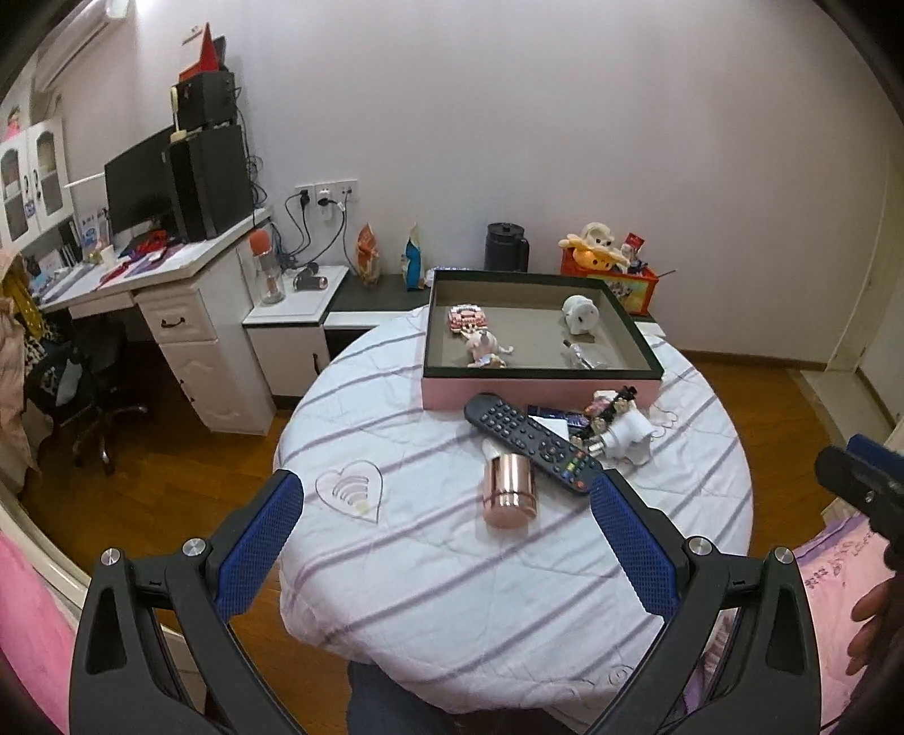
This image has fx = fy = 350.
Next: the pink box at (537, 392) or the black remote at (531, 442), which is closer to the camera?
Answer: I'd say the black remote.
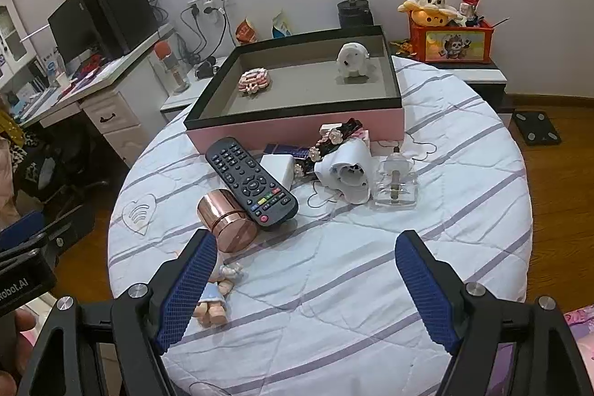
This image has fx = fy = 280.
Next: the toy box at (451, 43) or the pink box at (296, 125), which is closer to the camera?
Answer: I'd say the pink box.
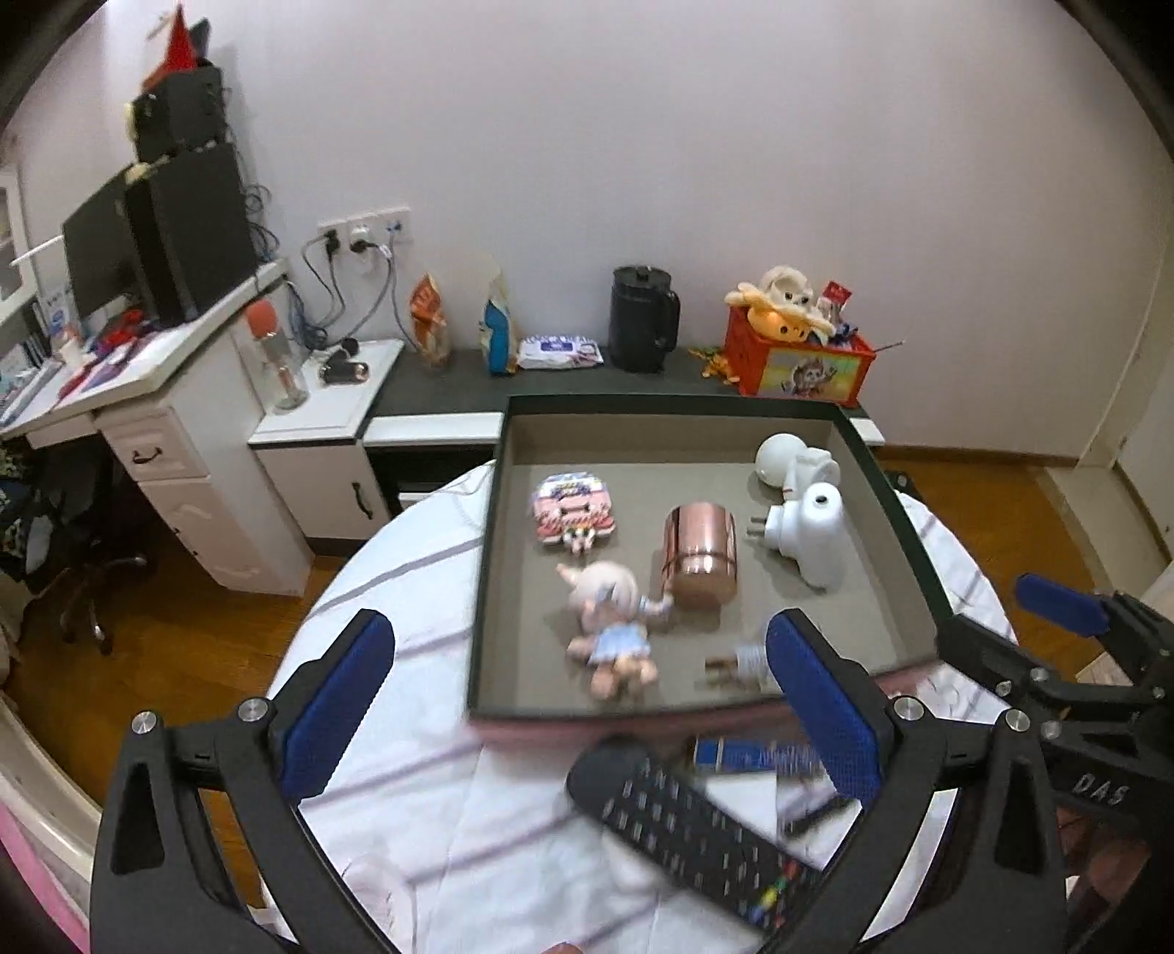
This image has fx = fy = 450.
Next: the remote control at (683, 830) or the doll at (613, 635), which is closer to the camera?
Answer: I'd say the remote control.
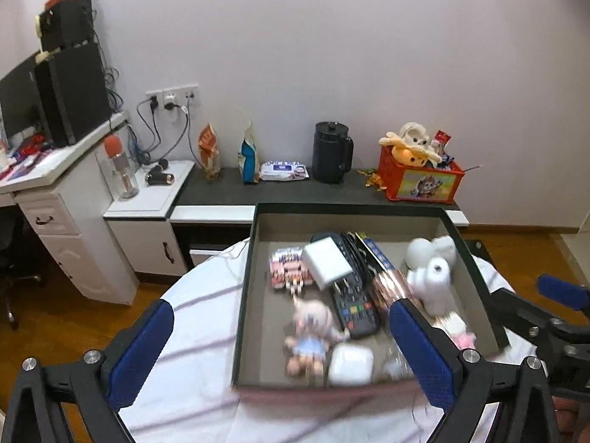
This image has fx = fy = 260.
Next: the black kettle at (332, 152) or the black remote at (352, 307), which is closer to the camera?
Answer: I'd say the black remote.
